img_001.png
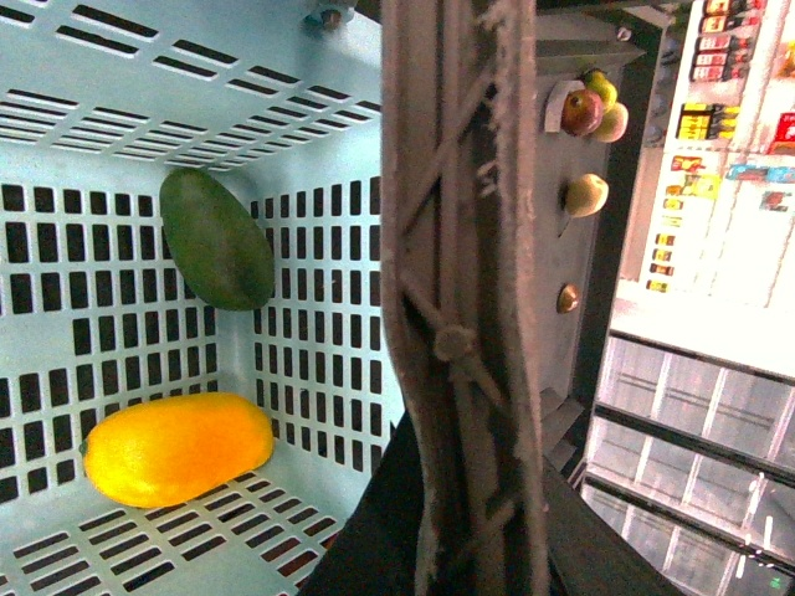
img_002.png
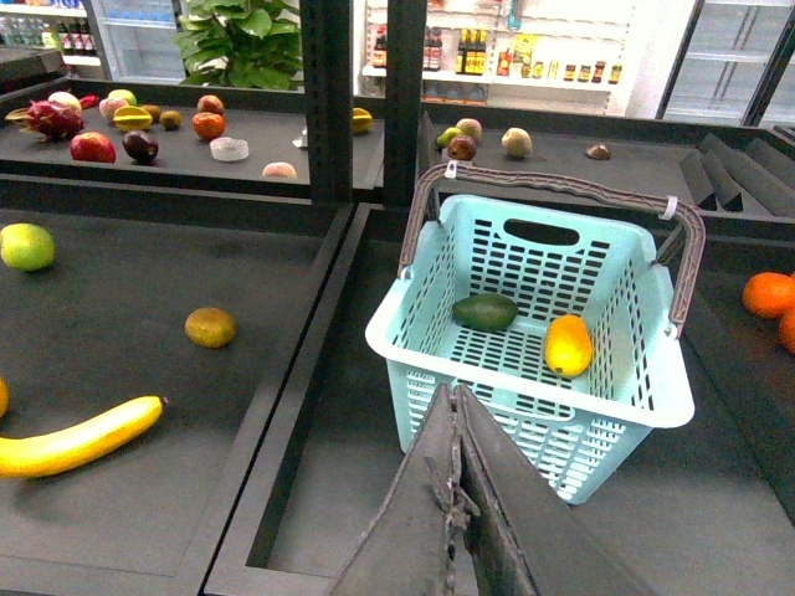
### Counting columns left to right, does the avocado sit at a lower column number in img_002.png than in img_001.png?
no

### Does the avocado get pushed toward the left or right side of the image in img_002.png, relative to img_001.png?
right

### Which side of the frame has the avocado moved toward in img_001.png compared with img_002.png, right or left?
left

